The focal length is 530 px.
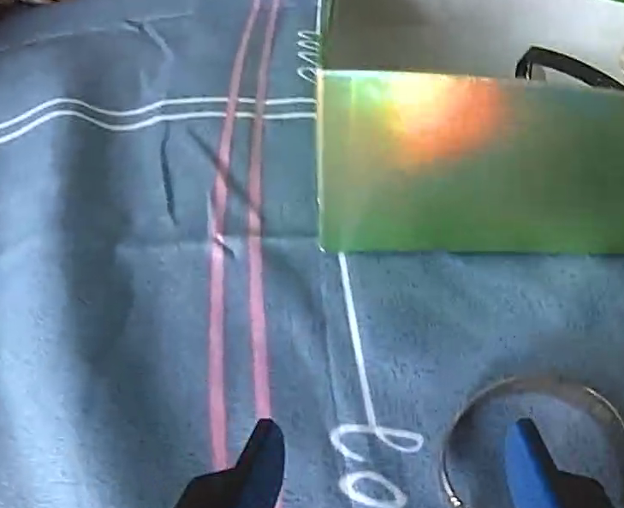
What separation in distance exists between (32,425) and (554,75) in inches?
10.57

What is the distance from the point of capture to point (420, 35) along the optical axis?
0.300m

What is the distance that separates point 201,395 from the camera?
0.512ft

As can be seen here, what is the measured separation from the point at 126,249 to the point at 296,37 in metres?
0.185

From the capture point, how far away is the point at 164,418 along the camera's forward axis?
150mm

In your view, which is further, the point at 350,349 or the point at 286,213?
the point at 286,213

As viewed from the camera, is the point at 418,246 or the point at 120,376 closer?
the point at 120,376

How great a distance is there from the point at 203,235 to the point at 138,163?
0.062 metres

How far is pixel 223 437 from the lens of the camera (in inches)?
5.76

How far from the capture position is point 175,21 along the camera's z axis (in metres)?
0.339

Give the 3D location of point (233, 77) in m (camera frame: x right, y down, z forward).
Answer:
(-0.046, -0.098, 0.280)

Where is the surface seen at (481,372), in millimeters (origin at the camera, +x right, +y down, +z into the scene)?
(53, 37, 156)

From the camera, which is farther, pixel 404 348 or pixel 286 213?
pixel 286 213

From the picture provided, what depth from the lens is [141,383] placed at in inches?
6.23

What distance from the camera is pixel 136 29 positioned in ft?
1.113

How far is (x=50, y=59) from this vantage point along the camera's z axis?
1.046ft

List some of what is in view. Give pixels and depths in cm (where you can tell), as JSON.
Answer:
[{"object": "green box", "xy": [564, 181], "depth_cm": 15.6}, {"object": "silver bangle", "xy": [538, 438]}]

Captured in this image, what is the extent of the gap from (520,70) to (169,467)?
0.218 metres
